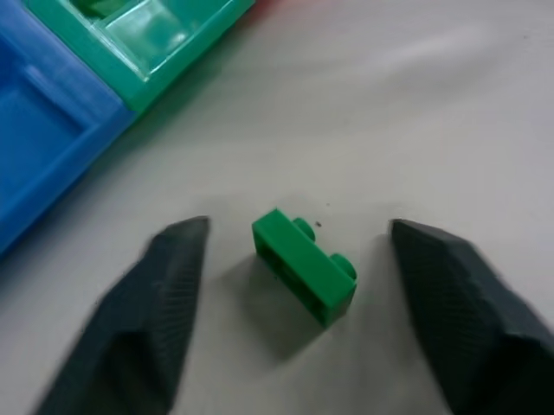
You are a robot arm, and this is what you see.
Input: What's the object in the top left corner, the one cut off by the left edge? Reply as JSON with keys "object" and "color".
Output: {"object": "plastic bin", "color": "blue"}
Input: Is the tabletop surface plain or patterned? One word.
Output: Plain
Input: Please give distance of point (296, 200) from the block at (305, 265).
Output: The block at (305, 265) lies at a distance from point (296, 200) of about 3.7 cm.
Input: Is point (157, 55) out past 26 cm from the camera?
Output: No
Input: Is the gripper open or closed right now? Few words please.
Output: Open, fingers apart
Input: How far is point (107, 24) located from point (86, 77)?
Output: distance from point (107, 24) to point (86, 77) is roughly 2.6 cm
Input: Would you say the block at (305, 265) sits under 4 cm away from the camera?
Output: No
